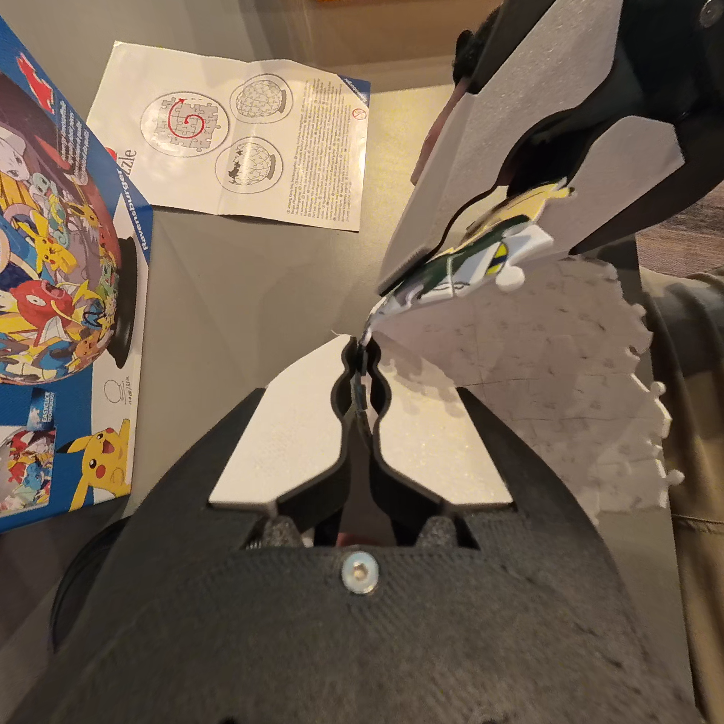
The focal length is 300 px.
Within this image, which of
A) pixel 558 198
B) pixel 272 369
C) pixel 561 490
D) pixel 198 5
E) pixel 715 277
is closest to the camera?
pixel 561 490

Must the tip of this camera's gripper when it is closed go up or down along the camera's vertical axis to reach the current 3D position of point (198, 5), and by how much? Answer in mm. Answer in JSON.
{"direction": "up", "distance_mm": 299}

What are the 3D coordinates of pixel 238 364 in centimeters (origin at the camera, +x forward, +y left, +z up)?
(19.8, 8.1, -0.2)

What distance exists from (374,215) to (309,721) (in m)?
0.251

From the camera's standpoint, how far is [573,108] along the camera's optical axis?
0.295ft

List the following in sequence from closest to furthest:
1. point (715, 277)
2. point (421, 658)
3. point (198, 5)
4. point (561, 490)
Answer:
point (421, 658)
point (561, 490)
point (198, 5)
point (715, 277)

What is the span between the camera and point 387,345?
11.5 cm

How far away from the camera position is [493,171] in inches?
3.75

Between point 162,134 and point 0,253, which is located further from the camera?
point 162,134

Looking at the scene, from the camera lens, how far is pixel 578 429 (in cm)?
14.9

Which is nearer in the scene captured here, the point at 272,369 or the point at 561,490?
the point at 561,490

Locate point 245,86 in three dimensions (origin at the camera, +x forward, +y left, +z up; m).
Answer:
(0.249, 0.095, 0.225)

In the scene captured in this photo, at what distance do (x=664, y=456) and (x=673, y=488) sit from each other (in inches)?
0.95

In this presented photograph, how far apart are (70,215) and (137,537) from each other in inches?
6.48

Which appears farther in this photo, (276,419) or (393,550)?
(276,419)

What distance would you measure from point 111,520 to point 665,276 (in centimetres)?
49.9

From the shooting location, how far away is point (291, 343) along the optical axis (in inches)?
8.04

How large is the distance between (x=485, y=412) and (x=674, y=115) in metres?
0.108

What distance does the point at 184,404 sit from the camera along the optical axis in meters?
0.189

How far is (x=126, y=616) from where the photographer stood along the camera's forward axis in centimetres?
4.7

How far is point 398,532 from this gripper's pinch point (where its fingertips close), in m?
0.121

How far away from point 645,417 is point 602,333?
3.9cm

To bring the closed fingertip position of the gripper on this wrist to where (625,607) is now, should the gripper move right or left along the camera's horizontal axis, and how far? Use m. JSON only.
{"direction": "right", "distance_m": 0.042}

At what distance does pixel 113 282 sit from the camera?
0.557ft

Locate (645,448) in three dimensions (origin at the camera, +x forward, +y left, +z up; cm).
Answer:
(12.8, -11.9, -3.6)

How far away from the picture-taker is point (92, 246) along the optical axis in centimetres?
15.6

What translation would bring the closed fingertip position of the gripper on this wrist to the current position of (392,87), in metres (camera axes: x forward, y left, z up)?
(0.120, -0.026, 0.228)
